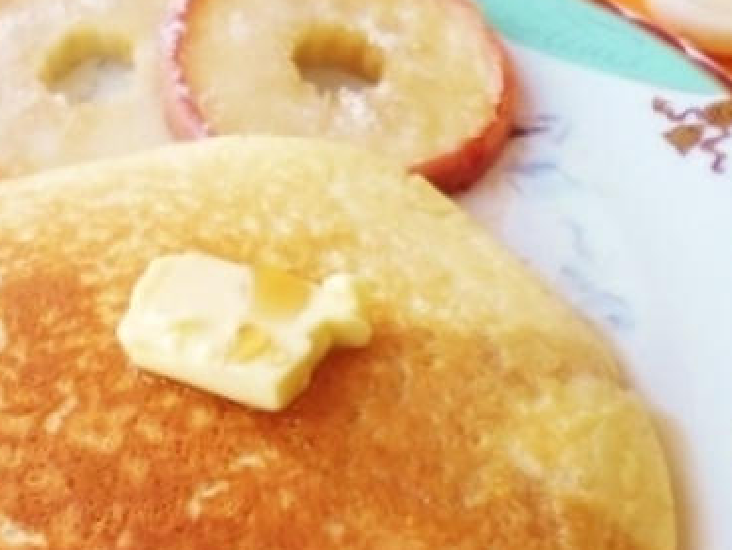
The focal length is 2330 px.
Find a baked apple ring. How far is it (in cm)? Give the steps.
Location: (339, 58)
Opposite edges: (169, 22), (513, 97)
Size in pixels = √((513 - 169)² + (97 - 22)²) = 352 px
Real size ≈ 7.6 cm
Distance from the camera = focal length · real size / size in pixels = 2330 · 7.6 / 352 = 50.3 cm
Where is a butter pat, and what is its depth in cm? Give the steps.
Location: (238, 325)
Opposite edges: (121, 319), (370, 333)
Size in pixels = √((370 - 121)² + (333 - 319)²) = 249 px
Real size ≈ 4.4 cm
Distance from the camera = focal length · real size / size in pixels = 2330 · 4.4 / 249 = 41.2 cm
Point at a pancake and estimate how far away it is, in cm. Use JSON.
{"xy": [186, 533], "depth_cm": 39.6}
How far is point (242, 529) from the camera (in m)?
0.397
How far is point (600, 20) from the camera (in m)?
0.515
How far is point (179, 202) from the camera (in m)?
0.450
